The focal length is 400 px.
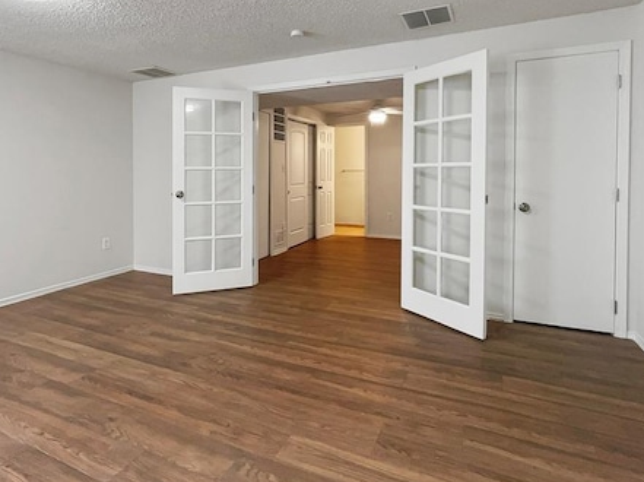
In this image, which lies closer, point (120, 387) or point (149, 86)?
point (120, 387)

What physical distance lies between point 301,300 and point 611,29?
3160 millimetres

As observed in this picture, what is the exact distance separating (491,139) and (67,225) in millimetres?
4165

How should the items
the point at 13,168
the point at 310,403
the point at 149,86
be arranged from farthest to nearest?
the point at 149,86 → the point at 13,168 → the point at 310,403

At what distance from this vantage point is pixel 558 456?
1.73 metres

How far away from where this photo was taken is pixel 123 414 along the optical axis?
1961 millimetres

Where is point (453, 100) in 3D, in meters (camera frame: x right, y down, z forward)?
(1.01, -1.11, 3.07)

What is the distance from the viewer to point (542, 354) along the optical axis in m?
2.68

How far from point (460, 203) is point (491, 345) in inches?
41.8

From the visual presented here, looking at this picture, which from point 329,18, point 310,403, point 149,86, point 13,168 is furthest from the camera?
point 149,86

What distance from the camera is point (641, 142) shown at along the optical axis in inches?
105

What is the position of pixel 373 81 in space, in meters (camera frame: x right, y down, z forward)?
(0.46, -1.48, 3.59)

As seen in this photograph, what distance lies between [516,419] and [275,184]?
4546mm

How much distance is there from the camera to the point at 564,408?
2082 millimetres

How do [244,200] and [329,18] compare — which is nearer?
[329,18]

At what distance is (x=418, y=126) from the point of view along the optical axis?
3251 millimetres

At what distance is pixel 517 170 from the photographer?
120 inches

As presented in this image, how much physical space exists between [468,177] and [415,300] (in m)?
1.09

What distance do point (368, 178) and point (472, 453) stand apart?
6.46 m

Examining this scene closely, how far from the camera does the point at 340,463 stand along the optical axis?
1.66 metres

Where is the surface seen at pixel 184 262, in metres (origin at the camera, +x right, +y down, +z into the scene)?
(-1.38, 0.20, 3.91)

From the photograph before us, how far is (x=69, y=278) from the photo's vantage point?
13.5 ft

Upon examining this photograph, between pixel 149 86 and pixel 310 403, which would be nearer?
pixel 310 403
